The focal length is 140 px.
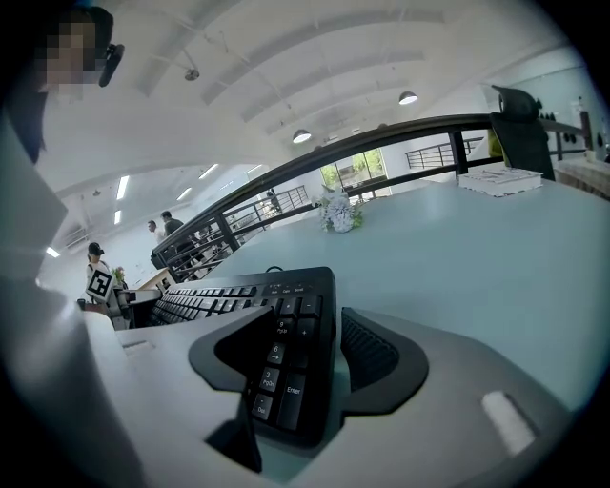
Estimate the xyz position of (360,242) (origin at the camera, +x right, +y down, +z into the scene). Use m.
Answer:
(0.104, 0.007, 0.262)

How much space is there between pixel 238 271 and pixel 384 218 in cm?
39.4

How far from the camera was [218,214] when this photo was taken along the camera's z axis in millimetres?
852

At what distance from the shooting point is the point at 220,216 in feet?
2.829

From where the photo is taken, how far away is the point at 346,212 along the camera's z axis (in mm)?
317

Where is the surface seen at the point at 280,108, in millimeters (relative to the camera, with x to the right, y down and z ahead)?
(-688, -3552, 3080)

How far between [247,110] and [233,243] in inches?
152.67

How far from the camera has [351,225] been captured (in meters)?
0.319

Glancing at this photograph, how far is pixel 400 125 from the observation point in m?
0.437

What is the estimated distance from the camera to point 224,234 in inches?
35.66

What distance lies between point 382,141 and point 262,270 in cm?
65.2

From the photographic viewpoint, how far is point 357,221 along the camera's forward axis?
323 mm

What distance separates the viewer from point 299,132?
302.7 centimetres

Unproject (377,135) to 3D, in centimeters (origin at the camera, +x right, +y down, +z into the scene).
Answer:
(29.3, -42.0, 47.6)

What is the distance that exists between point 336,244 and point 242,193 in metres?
0.655

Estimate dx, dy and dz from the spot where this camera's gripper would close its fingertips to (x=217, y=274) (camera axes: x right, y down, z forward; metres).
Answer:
(-0.258, 0.056, 0.279)

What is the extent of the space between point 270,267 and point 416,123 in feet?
2.538

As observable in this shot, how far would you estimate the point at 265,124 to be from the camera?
355.4 centimetres

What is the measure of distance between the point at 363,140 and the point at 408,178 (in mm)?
266
